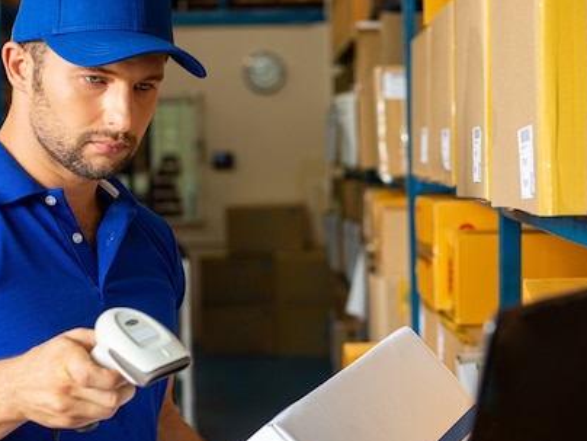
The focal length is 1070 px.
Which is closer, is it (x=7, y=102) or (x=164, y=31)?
(x=164, y=31)

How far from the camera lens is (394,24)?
400 centimetres

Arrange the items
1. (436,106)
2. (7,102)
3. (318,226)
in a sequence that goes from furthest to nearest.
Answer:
(318,226)
(7,102)
(436,106)

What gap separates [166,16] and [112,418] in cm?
63

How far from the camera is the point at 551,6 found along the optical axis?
123cm

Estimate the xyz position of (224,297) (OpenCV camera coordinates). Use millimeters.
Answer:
(-509, 568, 7912)

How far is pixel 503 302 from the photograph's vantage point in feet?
7.02

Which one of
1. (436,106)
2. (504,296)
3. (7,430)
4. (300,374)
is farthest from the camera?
(300,374)

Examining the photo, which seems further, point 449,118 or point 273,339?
point 273,339

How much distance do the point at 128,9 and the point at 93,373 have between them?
67 cm

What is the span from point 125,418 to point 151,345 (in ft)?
1.77

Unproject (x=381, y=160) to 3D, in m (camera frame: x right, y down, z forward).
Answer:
(0.31, -0.21, 3.80)

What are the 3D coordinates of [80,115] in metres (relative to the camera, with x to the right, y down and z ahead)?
(-0.32, -0.16, 1.63)

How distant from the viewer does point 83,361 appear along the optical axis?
1.16 m

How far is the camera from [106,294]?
5.43ft

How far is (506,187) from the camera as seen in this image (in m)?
1.52

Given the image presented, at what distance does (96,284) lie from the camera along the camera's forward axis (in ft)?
5.41

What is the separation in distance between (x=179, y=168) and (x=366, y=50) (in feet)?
15.2

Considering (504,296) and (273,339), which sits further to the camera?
(273,339)

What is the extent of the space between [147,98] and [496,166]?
56 centimetres

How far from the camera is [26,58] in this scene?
1700mm

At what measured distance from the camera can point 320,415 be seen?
1.14 m

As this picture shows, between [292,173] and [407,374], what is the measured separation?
7.53 meters
